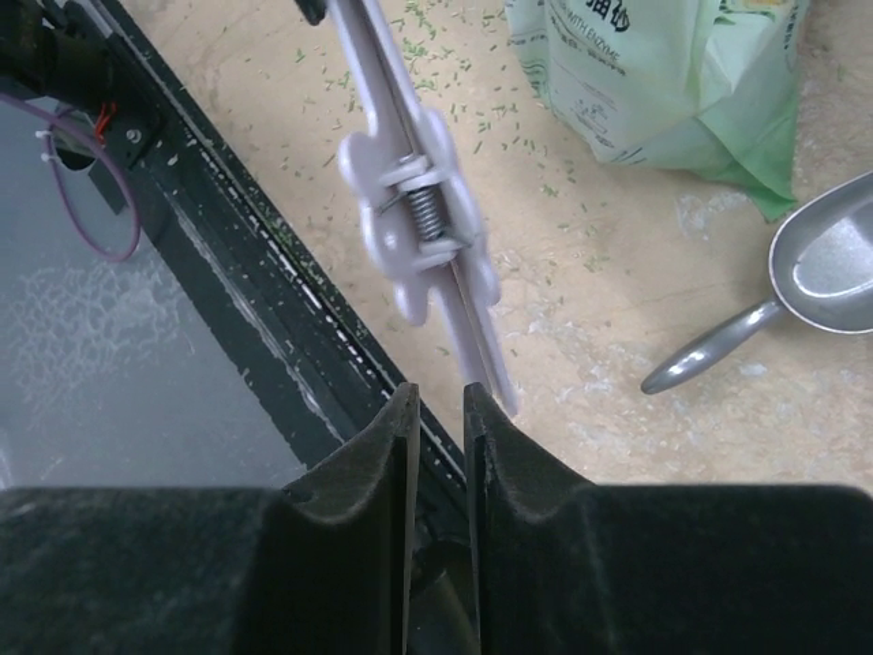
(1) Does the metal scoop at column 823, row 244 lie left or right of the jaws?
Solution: right
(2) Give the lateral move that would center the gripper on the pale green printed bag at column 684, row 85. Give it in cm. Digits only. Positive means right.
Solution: +8.7
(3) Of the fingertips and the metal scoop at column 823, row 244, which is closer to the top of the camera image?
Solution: the metal scoop at column 823, row 244
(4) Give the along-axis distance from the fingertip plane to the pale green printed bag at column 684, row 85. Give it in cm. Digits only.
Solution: 10.8
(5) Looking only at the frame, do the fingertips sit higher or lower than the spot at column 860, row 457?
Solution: higher
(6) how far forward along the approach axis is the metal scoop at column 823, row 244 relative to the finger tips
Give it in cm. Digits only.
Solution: 16.9
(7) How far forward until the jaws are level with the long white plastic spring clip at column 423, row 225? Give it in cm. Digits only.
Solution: 1.6
